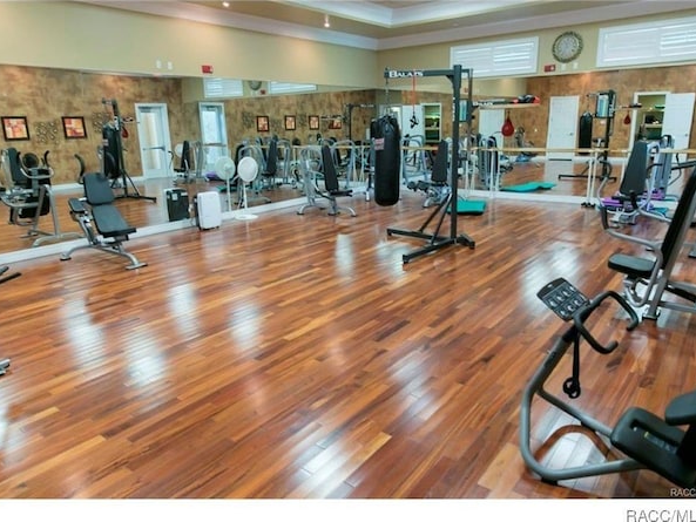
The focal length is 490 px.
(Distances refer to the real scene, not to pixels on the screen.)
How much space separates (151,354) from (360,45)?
870 centimetres

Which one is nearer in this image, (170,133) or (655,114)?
(170,133)

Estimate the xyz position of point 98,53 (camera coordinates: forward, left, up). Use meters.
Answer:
(6.15, 3.13, 2.60)

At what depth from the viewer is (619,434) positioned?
5.92 ft

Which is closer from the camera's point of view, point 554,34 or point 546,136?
point 554,34

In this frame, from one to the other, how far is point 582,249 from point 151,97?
5.85 meters

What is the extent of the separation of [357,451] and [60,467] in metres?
1.27

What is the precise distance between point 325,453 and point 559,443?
1040 mm

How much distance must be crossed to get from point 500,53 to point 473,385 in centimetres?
793

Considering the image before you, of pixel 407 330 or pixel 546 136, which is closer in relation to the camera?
pixel 407 330

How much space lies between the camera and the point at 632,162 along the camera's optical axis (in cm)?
542

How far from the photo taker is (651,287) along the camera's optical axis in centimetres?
356

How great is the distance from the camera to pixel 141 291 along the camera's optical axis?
438 centimetres

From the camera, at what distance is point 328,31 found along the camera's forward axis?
919 centimetres

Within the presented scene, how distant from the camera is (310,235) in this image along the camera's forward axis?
21.2ft

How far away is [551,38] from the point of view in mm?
8466

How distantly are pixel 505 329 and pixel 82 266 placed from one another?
4334 millimetres

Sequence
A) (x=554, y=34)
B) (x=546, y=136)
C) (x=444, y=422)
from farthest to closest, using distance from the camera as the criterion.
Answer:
(x=546, y=136), (x=554, y=34), (x=444, y=422)

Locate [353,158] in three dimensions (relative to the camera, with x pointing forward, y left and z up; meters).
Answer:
(9.50, -0.11, 1.97)

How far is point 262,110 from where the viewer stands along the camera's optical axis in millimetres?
8307

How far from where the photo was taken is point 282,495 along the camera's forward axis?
1914mm

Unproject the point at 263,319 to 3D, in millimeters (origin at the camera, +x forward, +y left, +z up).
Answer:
(3668, 631, -438)

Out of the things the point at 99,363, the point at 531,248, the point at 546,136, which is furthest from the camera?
the point at 546,136
